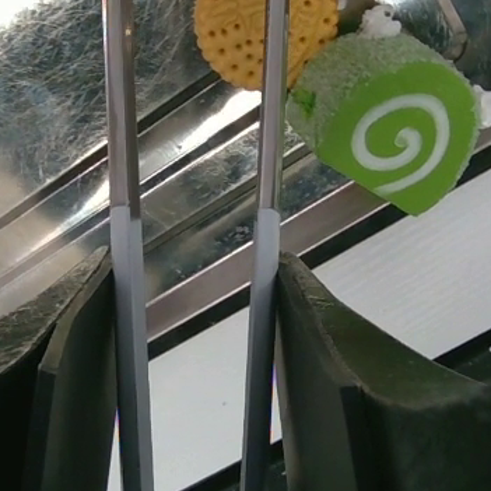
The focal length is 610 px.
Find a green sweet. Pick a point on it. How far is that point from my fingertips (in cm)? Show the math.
Where the fingertips would meet: pixel (201, 259), depth ≈ 14.9 cm
Green sweet: pixel (383, 118), depth ≈ 18.6 cm
Forward = object depth − fingertip depth = 18.6 − 14.9 = 3.7 cm
Right of the fingertips ≈ 5.5 cm
Down from the fingertips ≈ -3.9 cm
Total distance = √(forward² + right² + down²) = √(3.7² + 5.5² + (-3.9)²) = 7.7 cm
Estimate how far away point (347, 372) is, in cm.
7.5
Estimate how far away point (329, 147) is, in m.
0.188
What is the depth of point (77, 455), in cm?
9.2
